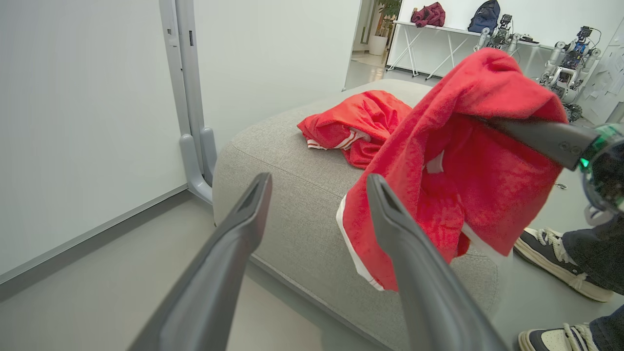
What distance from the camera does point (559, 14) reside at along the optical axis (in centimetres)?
247.3

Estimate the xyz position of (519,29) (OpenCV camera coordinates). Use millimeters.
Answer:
(2495, -1660, 2771)

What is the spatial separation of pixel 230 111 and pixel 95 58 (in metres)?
0.372

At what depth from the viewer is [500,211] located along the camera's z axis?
170 millimetres

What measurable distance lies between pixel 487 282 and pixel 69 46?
762 millimetres

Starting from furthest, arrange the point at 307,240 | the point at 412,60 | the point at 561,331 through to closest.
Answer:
the point at 412,60
the point at 561,331
the point at 307,240

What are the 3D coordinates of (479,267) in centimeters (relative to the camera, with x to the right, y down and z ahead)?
(21.5, 13.0, 30.1)

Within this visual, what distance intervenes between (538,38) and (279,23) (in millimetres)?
3481

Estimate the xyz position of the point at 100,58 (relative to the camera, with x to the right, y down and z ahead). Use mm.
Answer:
(-415, -211, 443)

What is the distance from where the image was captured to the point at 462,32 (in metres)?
3.221

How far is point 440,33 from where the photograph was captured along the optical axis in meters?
3.450

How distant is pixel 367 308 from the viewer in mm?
374

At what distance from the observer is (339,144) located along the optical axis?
39.5cm

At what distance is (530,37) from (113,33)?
12.909 feet

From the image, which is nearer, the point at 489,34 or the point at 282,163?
the point at 282,163

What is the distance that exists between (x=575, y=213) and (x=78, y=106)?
1.785 meters

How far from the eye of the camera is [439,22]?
10.728 ft

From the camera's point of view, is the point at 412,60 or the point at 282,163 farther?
the point at 412,60

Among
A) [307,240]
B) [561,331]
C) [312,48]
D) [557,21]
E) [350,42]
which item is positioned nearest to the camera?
[307,240]

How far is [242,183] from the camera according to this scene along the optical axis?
0.442 meters

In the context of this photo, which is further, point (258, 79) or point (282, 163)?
point (258, 79)

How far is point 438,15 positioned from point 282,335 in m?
4.088

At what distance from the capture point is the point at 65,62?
1.310 feet
